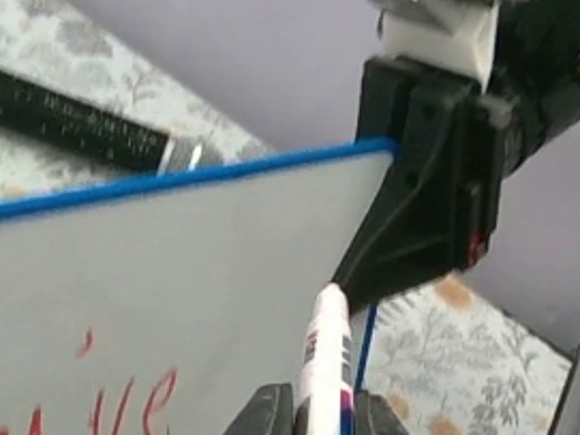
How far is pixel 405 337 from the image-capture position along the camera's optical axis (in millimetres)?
646

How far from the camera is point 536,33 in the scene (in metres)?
0.431

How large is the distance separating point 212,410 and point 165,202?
107 mm

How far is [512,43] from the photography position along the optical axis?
435 millimetres

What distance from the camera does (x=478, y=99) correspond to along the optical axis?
0.394 metres

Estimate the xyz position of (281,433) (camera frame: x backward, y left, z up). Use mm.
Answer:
(-116, 1, -30)

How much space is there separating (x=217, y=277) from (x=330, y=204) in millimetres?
69

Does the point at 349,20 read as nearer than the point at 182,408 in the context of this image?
No

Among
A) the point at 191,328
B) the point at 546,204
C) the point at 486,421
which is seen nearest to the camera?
the point at 191,328

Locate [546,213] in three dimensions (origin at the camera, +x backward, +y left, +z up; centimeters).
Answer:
(-75.5, -23.3, 0.4)

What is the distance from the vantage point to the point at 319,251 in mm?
389

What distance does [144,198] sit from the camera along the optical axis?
303mm

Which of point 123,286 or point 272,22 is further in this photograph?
point 272,22

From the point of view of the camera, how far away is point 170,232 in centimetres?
31.8

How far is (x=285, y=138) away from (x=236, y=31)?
0.110 meters

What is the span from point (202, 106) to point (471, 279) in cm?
30.3

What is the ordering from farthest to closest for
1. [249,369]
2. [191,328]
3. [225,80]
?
[225,80]
[249,369]
[191,328]

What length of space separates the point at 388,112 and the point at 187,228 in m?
0.130

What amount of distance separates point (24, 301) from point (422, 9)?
0.685 ft

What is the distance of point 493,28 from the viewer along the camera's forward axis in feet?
1.288

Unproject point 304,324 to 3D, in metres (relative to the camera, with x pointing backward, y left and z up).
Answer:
(-0.399, -0.007, -0.051)

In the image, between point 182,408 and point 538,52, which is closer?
point 182,408

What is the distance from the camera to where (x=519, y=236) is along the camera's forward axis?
0.774 metres
